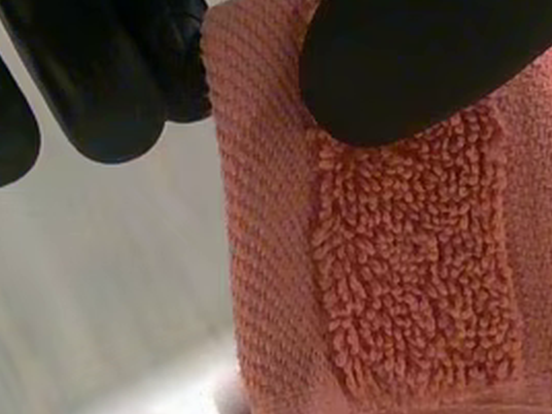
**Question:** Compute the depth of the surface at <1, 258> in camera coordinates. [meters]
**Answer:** About 0.569 m.

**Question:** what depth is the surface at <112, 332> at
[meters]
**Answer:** About 0.585 m.

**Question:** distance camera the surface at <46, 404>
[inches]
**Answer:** About 23.2 in.

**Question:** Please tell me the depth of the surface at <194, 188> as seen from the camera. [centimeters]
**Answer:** About 57.4 cm.

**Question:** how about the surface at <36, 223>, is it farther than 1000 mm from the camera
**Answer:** Nope.

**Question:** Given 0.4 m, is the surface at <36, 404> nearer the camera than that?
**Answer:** Nope.

